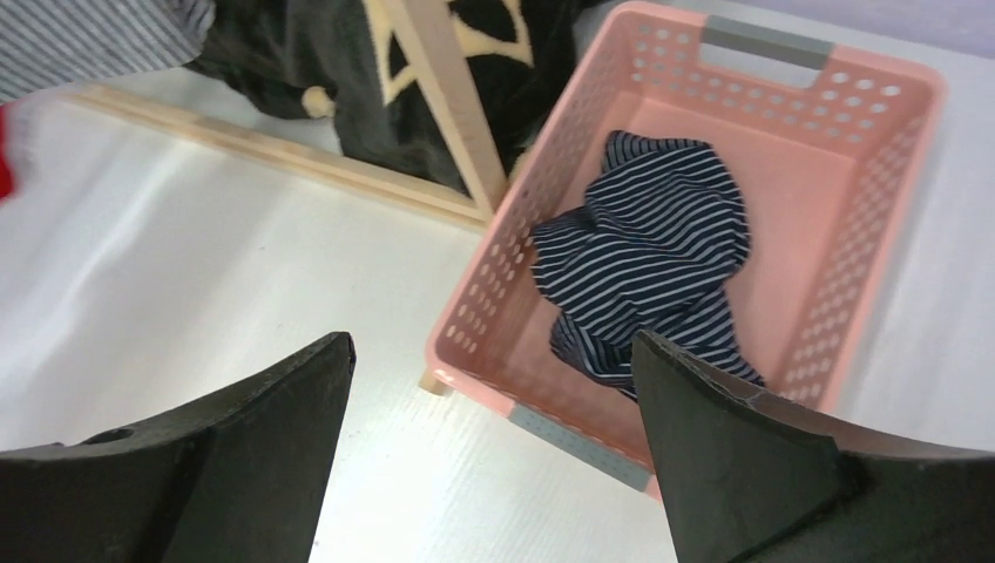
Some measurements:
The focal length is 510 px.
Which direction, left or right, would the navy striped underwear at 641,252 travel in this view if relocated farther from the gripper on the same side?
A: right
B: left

A

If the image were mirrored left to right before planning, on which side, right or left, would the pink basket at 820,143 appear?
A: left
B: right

A

